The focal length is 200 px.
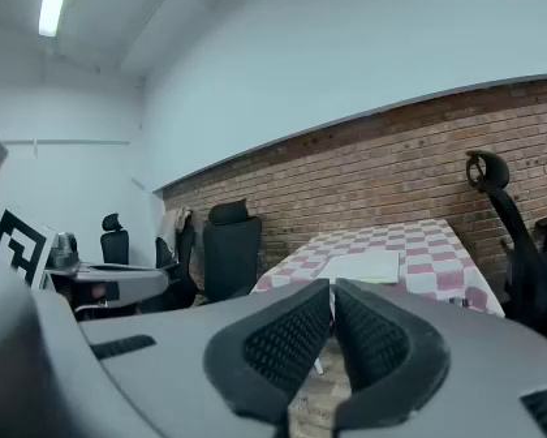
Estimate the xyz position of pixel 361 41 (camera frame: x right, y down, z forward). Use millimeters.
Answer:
(432, -985, 743)

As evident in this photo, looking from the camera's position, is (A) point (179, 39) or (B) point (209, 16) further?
(A) point (179, 39)

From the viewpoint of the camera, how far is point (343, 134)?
3.525ft

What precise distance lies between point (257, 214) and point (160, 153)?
1.575 m

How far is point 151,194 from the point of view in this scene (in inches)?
105.77

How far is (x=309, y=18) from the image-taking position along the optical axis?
88.0 cm

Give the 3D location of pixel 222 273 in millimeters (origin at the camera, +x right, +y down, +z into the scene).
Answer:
(-361, 375, 1427)

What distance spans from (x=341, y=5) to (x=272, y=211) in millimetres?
1525

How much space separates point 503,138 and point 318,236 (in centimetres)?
124.9

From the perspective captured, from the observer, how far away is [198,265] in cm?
229.2

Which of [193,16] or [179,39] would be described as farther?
[179,39]

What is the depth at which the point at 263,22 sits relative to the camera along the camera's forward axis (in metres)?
1.090

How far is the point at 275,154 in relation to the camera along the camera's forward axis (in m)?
1.416

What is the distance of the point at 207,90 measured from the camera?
1575 millimetres

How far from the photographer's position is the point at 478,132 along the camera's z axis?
23.47 inches

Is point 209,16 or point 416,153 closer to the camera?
point 416,153

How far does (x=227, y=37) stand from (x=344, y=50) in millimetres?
1159

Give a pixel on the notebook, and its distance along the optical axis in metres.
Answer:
[362,265], 0.681 metres
